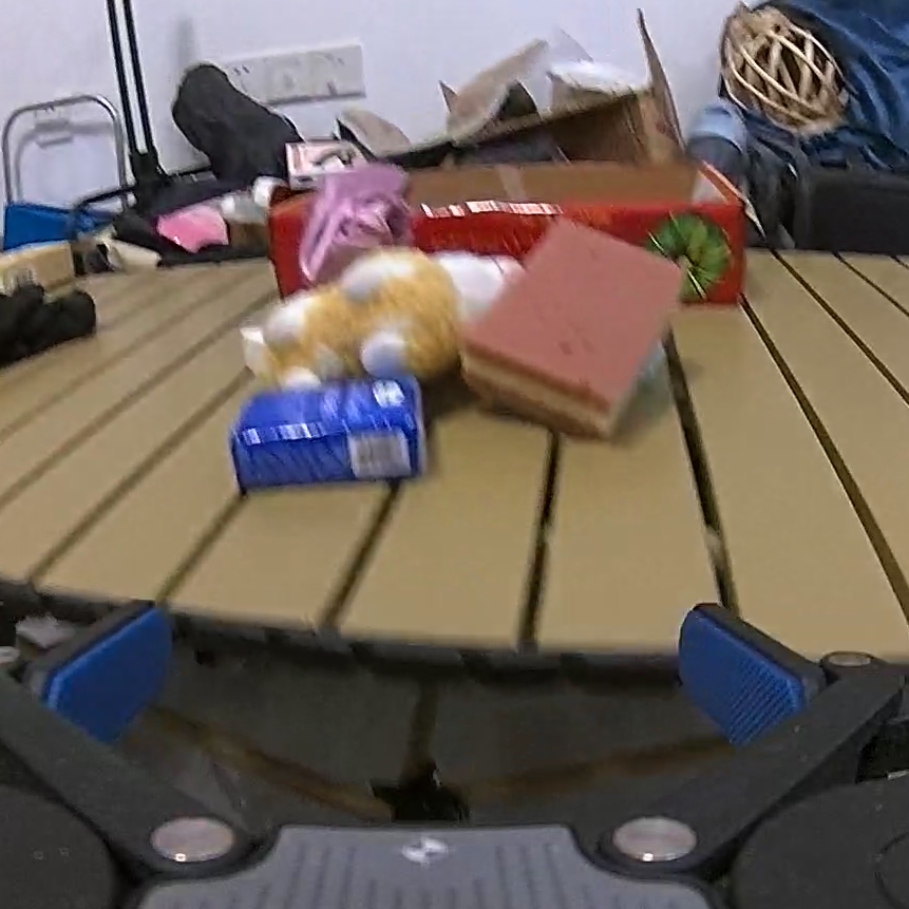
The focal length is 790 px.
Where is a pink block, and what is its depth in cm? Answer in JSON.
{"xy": [568, 327], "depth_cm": 33.9}
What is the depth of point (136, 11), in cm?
124.3
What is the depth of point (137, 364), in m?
0.491
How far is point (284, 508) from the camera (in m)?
0.299
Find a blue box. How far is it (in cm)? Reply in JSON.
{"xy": [330, 433], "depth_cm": 30.3}
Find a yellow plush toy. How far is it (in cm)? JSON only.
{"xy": [373, 317], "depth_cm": 34.2}
